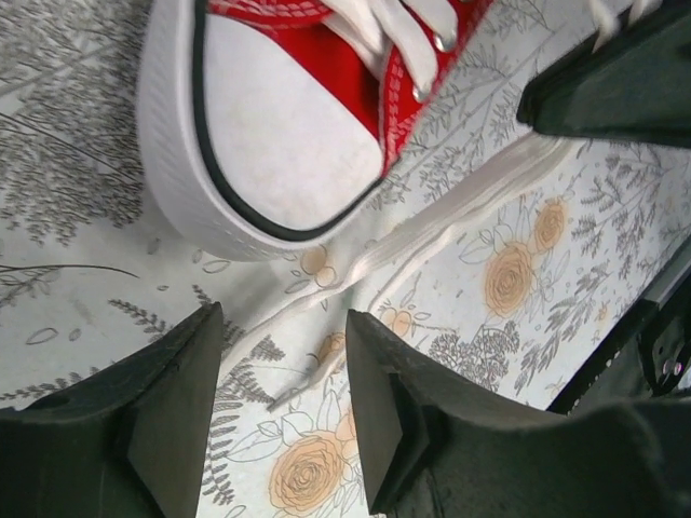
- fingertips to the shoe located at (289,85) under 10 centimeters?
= Yes.
